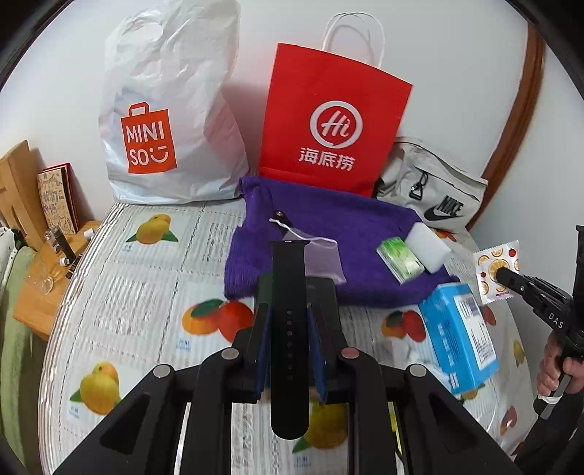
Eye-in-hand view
In this picture, how far from the camera is the black watch strap seen at (288, 292)?
Options: 0.43m | 0.06m | 0.23m | 0.12m
0.12m
Could you figure out which of the red paper bag seen at (332, 124) and the surface at (277, 270) is farther away?
Options: the red paper bag seen at (332, 124) | the surface at (277, 270)
the red paper bag seen at (332, 124)
the depth at the purple towel seen at (347, 226)?
Options: 0.96m | 0.61m | 1.51m | 0.38m
0.38m
How far off is the blue box seen at (460, 333) from whoever took this picture?
Options: 0.09m | 0.14m | 0.21m | 0.32m
0.21m
Length of the straight line joining the white Miniso bag seen at (164, 109) and the red paper bag seen at (332, 124)?
Options: 0.12m | 0.25m | 0.06m | 0.49m
0.25m
